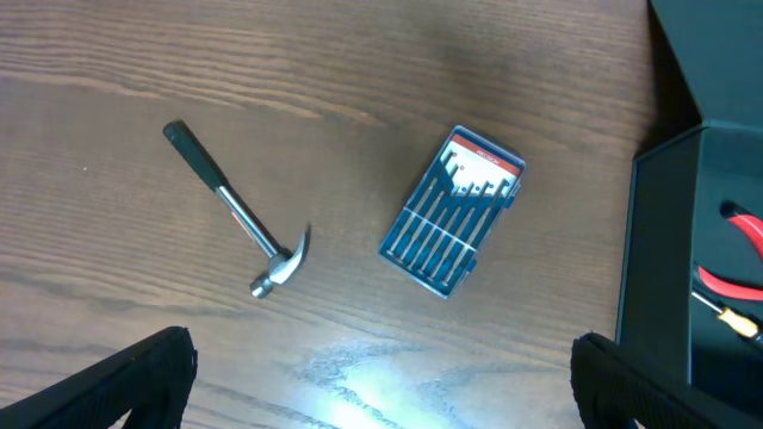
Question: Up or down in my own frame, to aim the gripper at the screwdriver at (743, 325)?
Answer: Move down.

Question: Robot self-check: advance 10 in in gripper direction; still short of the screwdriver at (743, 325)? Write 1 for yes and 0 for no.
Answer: 0

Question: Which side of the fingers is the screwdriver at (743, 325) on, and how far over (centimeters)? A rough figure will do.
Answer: That's 27 cm right.

